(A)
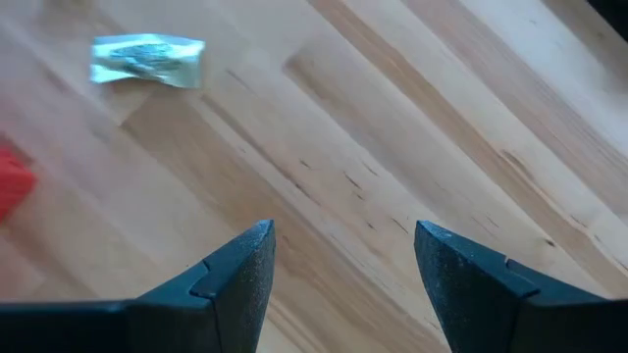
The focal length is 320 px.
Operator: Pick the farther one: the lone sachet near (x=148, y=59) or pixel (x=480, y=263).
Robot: The lone sachet near (x=148, y=59)
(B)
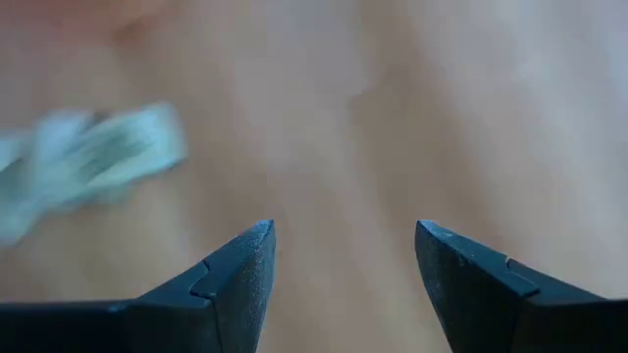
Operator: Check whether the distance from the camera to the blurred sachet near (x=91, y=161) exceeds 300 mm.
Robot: Nope
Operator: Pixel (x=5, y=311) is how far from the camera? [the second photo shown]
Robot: 35 mm
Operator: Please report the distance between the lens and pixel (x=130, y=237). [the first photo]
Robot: 184 mm
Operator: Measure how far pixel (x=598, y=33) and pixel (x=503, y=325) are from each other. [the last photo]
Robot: 176 mm
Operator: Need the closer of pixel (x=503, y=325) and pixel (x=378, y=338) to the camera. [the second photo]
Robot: Pixel (x=503, y=325)
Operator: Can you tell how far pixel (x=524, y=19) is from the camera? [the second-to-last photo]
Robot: 214 mm
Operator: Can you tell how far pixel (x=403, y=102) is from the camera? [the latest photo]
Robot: 167 mm
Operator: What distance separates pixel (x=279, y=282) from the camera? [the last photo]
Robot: 175 mm
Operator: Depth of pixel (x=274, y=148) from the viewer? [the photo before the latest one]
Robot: 195 mm
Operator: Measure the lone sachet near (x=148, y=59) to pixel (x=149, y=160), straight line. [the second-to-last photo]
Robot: 58 mm
